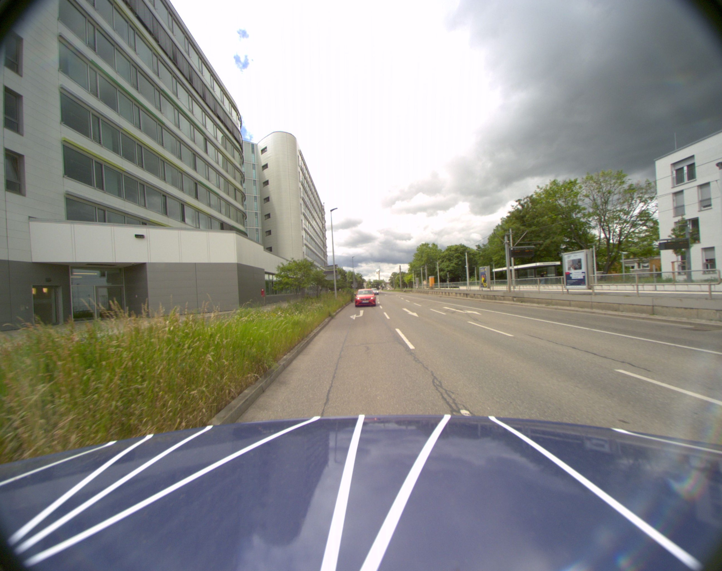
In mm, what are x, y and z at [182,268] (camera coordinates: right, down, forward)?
(-12208, -1360, 17214)

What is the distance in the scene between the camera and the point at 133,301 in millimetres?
17243

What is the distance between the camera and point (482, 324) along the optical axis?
11.0 m

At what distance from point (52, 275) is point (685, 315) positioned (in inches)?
1146

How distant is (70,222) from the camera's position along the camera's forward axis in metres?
15.6

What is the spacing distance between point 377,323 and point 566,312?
949cm

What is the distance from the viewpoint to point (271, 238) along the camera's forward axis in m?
49.5

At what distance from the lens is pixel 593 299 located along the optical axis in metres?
11.6

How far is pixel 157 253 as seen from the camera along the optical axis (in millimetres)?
16535

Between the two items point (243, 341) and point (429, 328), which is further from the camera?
point (429, 328)

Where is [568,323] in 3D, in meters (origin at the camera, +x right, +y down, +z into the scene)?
(8.37, 1.44, 10.32)

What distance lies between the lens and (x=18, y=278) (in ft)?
43.2

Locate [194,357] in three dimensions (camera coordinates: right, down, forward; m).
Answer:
(-2.19, 0.89, 3.30)

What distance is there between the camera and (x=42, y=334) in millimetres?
12062

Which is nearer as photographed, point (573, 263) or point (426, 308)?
point (573, 263)

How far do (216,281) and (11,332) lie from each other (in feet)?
30.8

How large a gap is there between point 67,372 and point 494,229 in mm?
68854

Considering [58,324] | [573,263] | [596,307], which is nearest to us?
[596,307]

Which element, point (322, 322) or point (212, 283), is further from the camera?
point (212, 283)

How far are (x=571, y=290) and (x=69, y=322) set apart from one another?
28.4 meters

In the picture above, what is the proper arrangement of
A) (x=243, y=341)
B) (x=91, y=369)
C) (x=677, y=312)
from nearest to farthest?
(x=91, y=369) → (x=243, y=341) → (x=677, y=312)

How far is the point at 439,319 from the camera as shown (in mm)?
13257

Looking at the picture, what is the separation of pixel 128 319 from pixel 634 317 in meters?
28.0
